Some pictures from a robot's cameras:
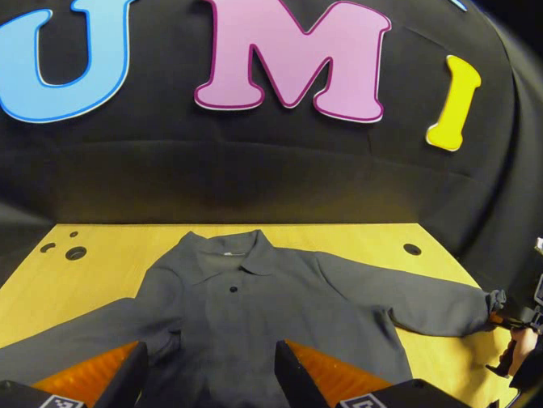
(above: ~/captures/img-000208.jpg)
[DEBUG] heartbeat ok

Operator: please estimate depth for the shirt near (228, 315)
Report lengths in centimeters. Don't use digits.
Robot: thirty-six centimetres
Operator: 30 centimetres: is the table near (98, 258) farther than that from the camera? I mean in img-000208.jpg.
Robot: yep
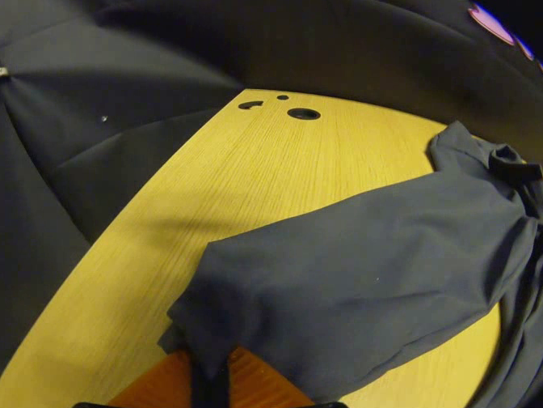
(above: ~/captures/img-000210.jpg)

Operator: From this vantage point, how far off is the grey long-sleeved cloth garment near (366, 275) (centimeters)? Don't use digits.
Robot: seventeen centimetres
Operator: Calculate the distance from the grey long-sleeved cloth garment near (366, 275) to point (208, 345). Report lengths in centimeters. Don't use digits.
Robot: twelve centimetres
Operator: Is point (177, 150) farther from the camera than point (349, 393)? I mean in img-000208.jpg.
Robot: yep
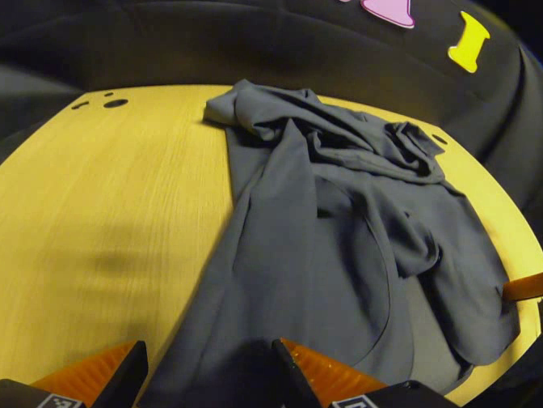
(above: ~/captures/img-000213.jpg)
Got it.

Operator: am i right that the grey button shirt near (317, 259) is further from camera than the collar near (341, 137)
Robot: nope
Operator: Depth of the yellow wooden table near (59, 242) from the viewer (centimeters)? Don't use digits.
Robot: seventeen centimetres
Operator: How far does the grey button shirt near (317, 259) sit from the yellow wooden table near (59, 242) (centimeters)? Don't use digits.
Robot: twenty-three centimetres
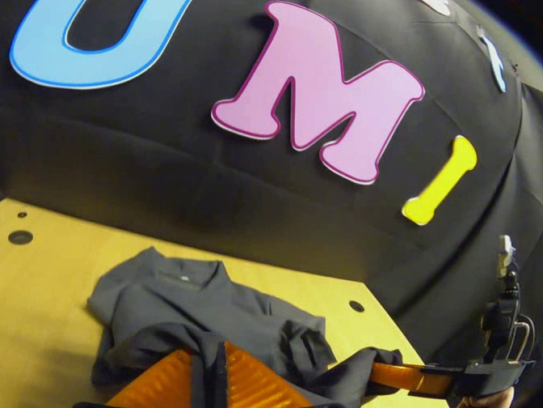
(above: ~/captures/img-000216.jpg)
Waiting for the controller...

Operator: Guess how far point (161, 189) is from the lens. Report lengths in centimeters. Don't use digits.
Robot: forty-five centimetres
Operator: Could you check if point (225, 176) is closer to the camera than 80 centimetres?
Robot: yep
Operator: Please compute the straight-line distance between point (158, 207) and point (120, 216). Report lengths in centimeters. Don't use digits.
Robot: nine centimetres
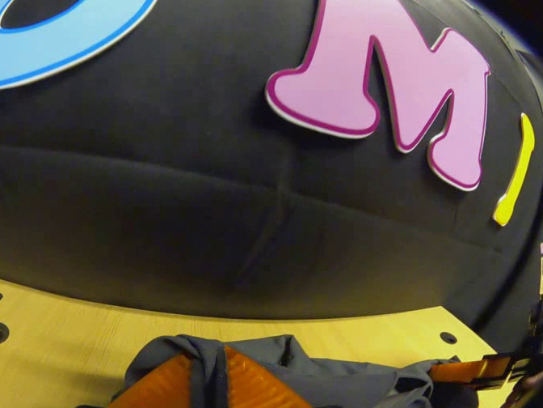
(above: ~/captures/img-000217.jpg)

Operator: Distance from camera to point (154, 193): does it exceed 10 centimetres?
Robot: yep
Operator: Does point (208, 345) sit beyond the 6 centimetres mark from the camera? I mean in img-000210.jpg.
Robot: yep
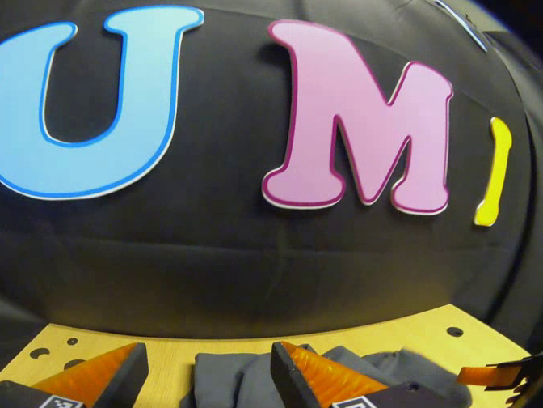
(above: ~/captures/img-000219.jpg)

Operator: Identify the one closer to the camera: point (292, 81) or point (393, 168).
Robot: point (292, 81)
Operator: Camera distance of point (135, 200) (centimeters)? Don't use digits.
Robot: twenty-nine centimetres
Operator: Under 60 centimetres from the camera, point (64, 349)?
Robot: yep
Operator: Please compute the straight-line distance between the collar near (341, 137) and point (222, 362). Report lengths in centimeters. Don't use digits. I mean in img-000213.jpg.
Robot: thirty-three centimetres
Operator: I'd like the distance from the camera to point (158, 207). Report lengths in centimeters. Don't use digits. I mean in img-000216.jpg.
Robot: forty-eight centimetres
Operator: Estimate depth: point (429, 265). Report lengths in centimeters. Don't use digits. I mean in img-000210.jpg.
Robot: seventeen centimetres
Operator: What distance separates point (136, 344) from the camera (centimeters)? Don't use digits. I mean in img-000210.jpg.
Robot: twelve centimetres
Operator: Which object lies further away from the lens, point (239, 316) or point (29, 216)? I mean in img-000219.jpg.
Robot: point (239, 316)
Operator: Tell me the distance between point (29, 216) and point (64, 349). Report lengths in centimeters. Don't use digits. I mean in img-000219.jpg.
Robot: thirty centimetres
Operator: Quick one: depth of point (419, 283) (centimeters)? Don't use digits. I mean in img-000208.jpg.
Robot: forty-eight centimetres
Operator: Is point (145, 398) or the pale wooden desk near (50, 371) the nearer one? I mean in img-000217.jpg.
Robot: point (145, 398)
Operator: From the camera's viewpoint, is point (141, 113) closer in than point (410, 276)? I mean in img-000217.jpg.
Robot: yep
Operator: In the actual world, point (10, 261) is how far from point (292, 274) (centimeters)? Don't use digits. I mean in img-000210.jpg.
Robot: fifty-four centimetres
